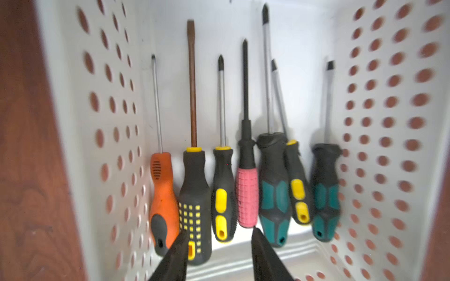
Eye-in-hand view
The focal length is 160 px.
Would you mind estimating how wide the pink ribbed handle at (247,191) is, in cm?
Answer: 2.0 centimetres
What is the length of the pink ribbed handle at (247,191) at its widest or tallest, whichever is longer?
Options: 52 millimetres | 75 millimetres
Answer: 52 millimetres
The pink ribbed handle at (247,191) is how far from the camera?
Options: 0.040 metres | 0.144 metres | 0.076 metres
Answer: 0.144 metres
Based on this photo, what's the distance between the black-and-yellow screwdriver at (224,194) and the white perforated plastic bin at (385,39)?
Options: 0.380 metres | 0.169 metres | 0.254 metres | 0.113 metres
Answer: 0.169 metres
